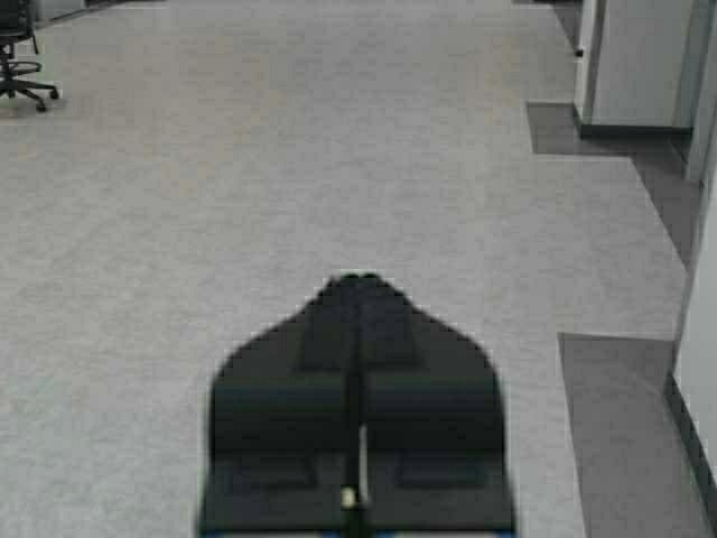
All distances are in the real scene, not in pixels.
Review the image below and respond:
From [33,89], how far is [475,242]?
11.974 ft

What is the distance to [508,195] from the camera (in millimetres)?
3338

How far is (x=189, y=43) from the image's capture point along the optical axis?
701.2 centimetres

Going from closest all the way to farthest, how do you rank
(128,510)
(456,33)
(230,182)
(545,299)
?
(128,510) < (545,299) < (230,182) < (456,33)

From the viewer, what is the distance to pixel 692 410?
1.759 m

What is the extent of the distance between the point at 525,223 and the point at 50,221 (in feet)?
6.748

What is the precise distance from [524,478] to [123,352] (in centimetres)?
126.9

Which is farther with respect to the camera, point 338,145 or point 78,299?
point 338,145

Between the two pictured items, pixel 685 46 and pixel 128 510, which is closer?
pixel 128 510

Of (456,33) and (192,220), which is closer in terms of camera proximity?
(192,220)

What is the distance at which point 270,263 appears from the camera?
2757mm

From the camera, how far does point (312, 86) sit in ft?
17.499

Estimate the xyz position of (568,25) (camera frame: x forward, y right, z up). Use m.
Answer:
(7.735, 1.937, 2.427)

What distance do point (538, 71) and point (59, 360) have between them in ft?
14.724

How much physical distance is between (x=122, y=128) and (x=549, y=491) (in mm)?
3641

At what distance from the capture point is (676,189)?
3.383 m

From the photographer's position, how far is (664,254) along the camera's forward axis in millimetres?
2772

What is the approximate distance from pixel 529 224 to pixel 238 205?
4.251 feet

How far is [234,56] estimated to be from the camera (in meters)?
6.359

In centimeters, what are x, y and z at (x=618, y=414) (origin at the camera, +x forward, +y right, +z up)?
(192.1, 61.5, -43.3)

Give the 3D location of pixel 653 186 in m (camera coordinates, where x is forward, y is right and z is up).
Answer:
(3.430, 1.263, 0.309)

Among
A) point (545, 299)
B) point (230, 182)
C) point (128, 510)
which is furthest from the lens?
point (230, 182)

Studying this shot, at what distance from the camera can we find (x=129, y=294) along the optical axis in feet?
8.411
